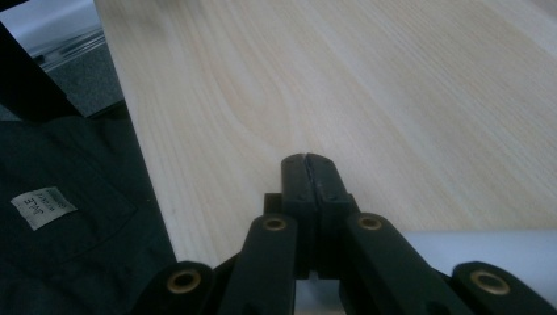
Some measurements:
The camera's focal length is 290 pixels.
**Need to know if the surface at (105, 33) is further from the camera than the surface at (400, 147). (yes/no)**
Yes.

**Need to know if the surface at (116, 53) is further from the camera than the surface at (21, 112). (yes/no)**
No.

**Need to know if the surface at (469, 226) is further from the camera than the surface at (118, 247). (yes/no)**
No.

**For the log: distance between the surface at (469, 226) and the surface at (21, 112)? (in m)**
0.435 m.

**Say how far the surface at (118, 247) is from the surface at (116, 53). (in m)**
0.136 m.

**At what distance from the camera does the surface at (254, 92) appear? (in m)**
0.147 m.

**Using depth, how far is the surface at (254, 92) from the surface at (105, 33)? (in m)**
0.113 m.

